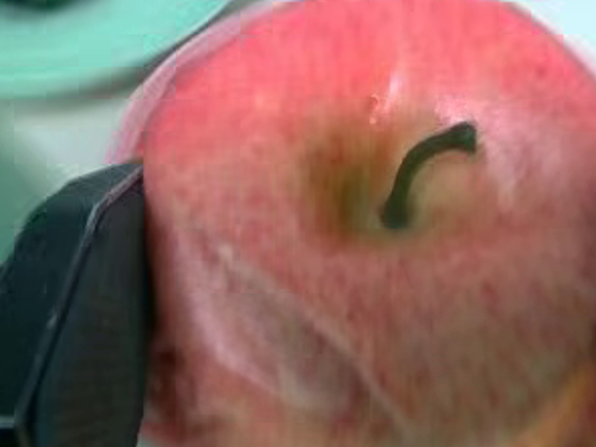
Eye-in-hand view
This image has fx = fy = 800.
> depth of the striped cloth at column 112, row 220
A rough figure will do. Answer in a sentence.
I don't see any striped cloth in this image.
